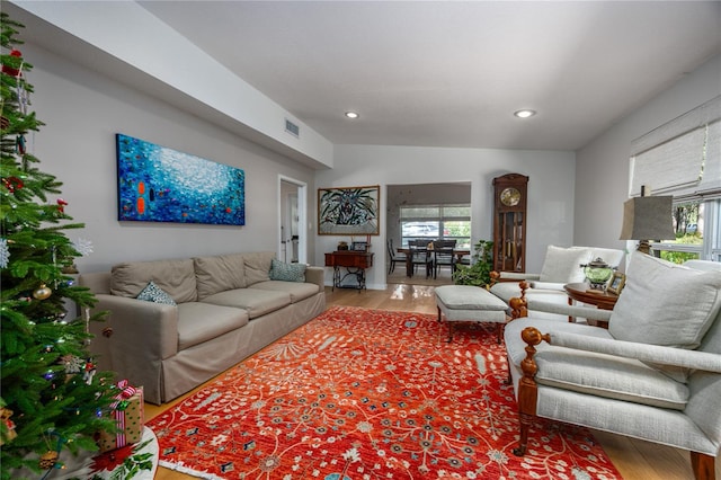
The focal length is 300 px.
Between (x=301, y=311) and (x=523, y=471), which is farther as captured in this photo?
(x=301, y=311)

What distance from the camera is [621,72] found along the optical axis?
7.95ft

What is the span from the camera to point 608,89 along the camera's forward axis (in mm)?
2705

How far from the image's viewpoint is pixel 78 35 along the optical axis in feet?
5.87

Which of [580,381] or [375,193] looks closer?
[580,381]

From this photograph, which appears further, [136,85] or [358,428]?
[136,85]

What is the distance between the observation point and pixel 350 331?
314 centimetres

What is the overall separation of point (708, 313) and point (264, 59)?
327cm

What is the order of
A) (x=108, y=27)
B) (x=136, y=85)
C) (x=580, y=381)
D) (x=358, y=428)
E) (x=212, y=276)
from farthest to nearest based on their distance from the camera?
(x=212, y=276) → (x=136, y=85) → (x=108, y=27) → (x=358, y=428) → (x=580, y=381)

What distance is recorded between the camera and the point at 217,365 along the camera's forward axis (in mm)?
2207

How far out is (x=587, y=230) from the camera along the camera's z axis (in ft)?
13.7

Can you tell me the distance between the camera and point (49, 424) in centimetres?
82

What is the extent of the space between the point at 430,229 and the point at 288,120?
265 inches

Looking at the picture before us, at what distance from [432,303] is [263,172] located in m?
3.05

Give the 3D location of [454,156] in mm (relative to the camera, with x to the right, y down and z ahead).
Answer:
(1615, -1441, 5141)

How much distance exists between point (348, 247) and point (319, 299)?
200cm

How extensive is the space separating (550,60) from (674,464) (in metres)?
2.62

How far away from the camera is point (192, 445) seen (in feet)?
4.89

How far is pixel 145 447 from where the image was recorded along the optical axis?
4.17 ft

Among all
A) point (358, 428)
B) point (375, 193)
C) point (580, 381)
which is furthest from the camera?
point (375, 193)

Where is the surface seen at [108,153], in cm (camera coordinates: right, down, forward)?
(-195, -67, 232)

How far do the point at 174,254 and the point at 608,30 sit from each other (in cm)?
386

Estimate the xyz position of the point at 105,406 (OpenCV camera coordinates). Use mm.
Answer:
(-923, 601, 1083)
